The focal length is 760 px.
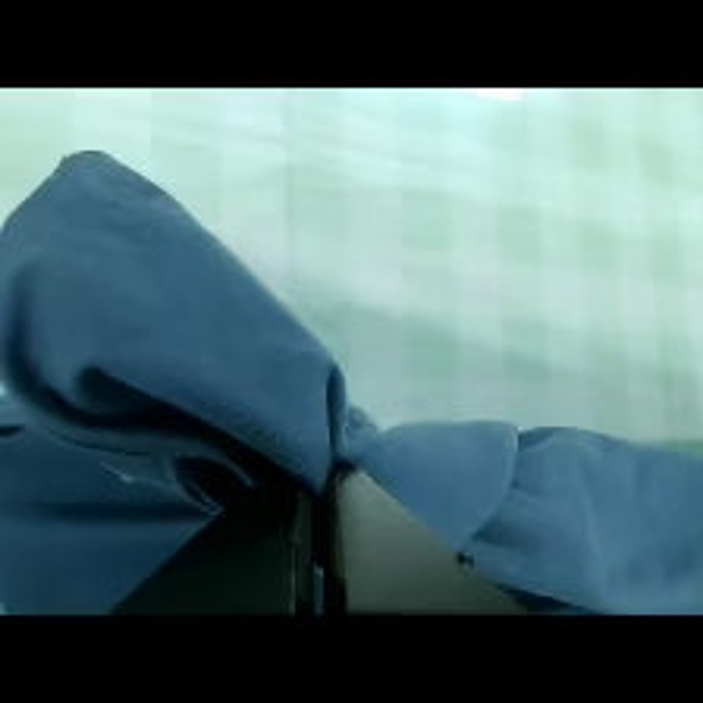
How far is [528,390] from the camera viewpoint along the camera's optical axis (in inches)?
20.00

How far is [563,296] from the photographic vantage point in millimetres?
540

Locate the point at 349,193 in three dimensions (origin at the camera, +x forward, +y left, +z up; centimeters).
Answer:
(46.1, -1.4, 10.5)

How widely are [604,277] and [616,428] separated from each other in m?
0.113

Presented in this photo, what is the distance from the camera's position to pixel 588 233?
564 millimetres

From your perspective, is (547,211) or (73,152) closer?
(73,152)

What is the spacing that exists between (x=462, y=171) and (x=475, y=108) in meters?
0.050

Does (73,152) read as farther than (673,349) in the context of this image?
No

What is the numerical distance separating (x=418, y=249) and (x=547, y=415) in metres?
0.145

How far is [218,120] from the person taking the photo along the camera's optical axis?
1.389 feet

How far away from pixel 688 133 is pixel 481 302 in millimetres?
292

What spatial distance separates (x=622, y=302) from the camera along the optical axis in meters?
0.571

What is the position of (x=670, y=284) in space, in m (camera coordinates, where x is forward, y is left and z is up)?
(0.602, -0.273, 0.064)

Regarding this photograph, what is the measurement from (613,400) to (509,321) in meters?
0.106

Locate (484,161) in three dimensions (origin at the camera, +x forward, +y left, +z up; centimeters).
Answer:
(52.0, -10.8, 14.0)

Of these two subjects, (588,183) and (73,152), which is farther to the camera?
(588,183)

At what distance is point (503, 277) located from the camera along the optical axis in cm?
51.5

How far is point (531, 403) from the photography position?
19.97 inches

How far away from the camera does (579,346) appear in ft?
1.769

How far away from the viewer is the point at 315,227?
44.6 cm

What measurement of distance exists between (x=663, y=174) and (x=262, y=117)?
36.4 cm
